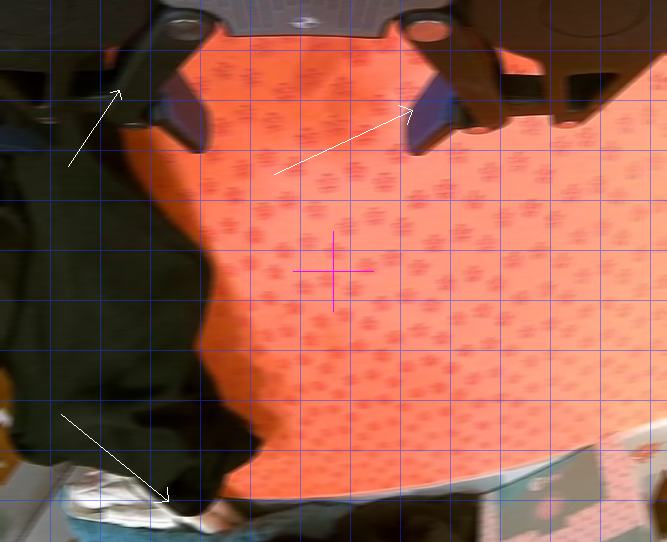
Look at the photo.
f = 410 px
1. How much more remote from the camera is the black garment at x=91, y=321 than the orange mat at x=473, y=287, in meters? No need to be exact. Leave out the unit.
0.05
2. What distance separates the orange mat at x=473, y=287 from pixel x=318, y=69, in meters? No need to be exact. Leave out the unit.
0.16
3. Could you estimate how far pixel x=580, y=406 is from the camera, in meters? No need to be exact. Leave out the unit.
0.28
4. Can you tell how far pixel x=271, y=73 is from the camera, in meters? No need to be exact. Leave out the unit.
0.20
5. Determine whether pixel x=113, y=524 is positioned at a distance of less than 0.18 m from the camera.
No.
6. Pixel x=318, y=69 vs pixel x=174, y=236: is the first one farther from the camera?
No.
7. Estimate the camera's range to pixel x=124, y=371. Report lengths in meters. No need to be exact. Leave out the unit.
0.30
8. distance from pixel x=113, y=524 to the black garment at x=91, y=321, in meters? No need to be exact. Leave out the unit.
0.36
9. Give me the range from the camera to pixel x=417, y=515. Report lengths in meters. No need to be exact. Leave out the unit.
0.36
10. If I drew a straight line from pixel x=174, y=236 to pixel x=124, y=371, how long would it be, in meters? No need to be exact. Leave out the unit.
0.13
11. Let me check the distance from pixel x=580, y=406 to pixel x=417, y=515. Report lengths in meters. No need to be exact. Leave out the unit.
0.19
